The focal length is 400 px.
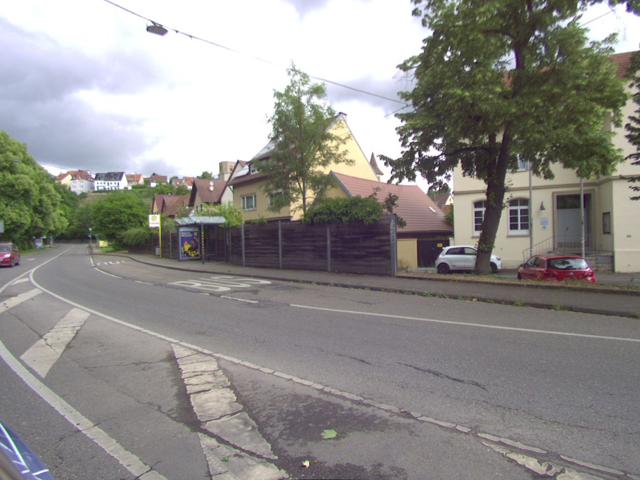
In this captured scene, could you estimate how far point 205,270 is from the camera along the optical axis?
18990 mm

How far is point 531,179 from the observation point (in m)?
20.7

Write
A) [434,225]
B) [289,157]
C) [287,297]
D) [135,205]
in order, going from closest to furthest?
[287,297], [289,157], [434,225], [135,205]

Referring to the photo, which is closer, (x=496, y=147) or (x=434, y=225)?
(x=496, y=147)

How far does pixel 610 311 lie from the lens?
286 inches

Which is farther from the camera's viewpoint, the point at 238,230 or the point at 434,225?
the point at 434,225

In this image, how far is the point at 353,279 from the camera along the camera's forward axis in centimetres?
1317

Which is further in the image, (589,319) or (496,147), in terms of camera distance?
(496,147)

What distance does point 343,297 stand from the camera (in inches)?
416

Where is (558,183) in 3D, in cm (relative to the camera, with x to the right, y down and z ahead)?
(1356, -316, 2252)

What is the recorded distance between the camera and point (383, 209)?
13.7 metres

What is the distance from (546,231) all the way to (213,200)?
4420 cm

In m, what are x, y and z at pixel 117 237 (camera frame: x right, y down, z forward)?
(-24.46, -0.26, 48.47)

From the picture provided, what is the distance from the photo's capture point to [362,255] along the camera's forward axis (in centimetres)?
1418

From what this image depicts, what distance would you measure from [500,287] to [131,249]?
146 ft

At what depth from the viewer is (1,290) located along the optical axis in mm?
13658

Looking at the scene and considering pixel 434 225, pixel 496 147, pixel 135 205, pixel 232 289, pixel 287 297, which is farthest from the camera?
pixel 135 205

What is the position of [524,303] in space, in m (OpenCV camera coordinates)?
(4.28, 1.30, 8.32)

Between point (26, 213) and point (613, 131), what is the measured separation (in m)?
59.5

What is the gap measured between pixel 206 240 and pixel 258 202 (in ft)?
32.9

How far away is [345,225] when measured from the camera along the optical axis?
14.8 metres

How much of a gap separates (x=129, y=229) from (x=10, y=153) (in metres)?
18.8

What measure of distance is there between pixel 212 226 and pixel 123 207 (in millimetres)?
29284
